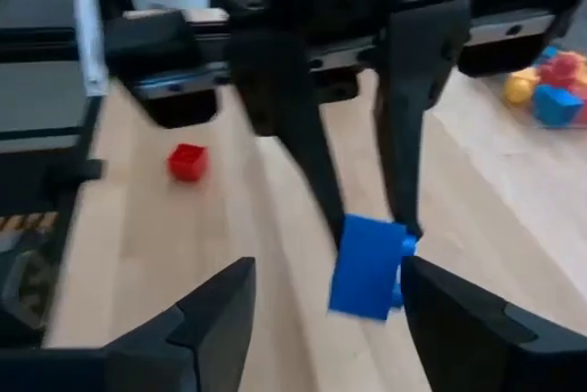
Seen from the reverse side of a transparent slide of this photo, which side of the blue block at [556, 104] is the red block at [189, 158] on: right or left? right
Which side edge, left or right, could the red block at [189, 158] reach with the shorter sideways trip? left
